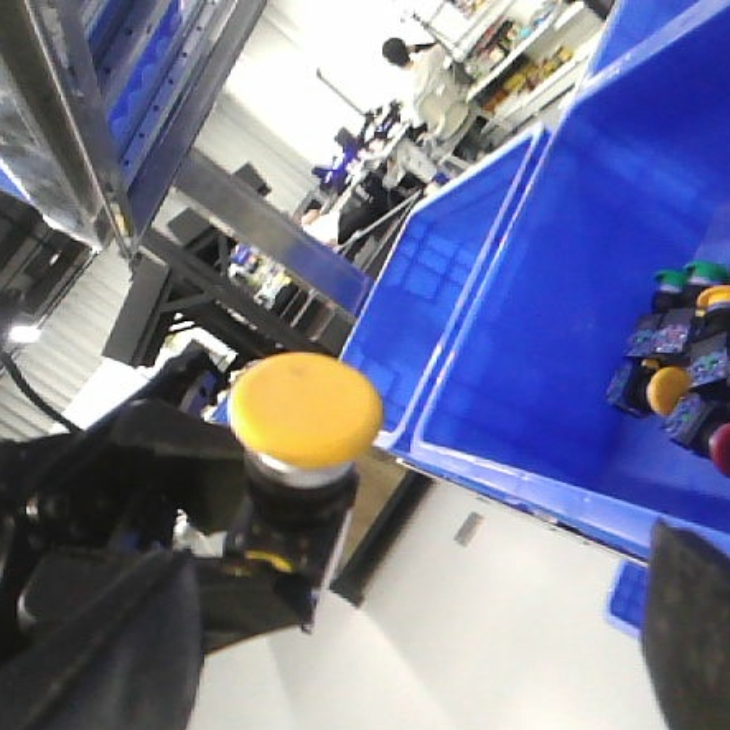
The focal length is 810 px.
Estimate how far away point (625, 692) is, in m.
1.648
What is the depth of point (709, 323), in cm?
58.3
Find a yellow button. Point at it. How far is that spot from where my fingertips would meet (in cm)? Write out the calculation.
Where the fingertips would meet: pixel (426, 599), depth ~ 11.7 cm
Yellow button: pixel (305, 411), depth ~ 19.6 cm
Forward = object depth - fingertip depth = 19.6 - 11.7 = 7.9 cm
Right of the fingertips ~ -2.7 cm
Down from the fingertips ~ -2.4 cm
Total distance = sqrt(forward**2 + right**2 + down**2) = sqrt(7.9**2 + (-2.7)**2 + (-2.4)**2) = 8.7 cm
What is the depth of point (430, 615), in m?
2.576
